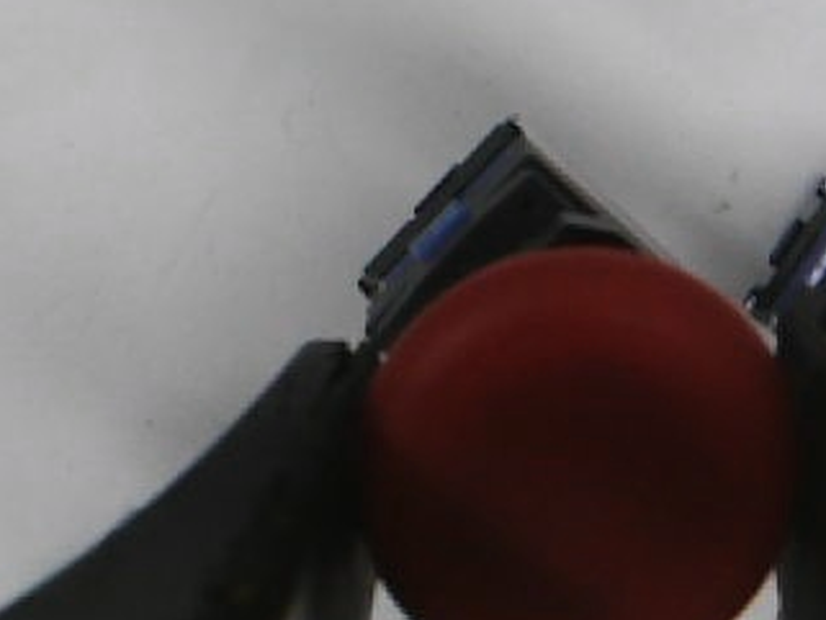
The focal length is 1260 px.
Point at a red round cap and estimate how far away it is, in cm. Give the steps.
Location: (582, 456)
Edge pixels: (370, 473), (794, 460)
Size in the image = √((794 − 370)² + (473 − 460)²) = 424 px
Actual size ≈ 3.7 cm
Depth = focal length × actual size / size in the image = 1260 × 3.7 / 424 = 11.0 cm
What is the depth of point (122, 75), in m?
0.23
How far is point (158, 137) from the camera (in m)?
0.23
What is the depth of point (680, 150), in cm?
23.9
